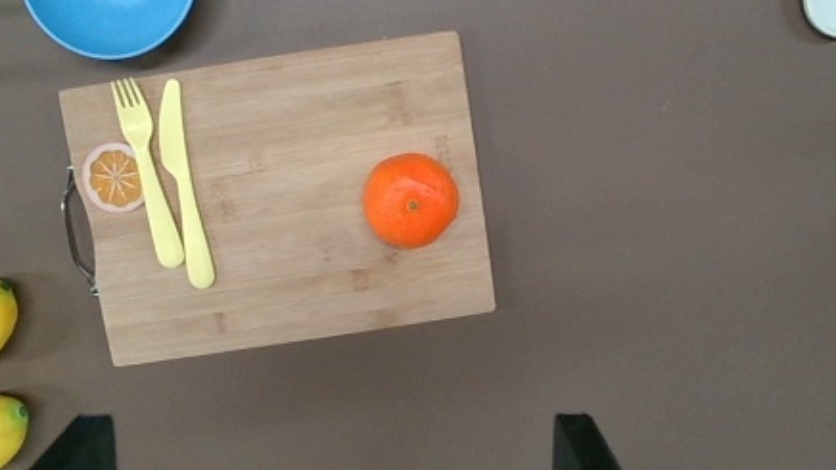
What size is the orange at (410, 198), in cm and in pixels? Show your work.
Real size ~ 7.2 cm
Edges: (410, 154), (410, 248)
Size in the image = 248 - 154 = 94 px
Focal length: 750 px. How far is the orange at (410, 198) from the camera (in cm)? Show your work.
Distance from the camera = focal length * real size / size in the image = 750 * 7.2 / 94 = 57.4 cm
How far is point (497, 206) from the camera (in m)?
0.631
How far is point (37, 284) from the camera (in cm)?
62.8
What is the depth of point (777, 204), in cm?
63.7
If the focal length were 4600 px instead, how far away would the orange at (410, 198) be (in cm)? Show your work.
Distance from the camera = focal length * real size / size in the image = 4600 * 7.2 / 94 = 352.3 cm
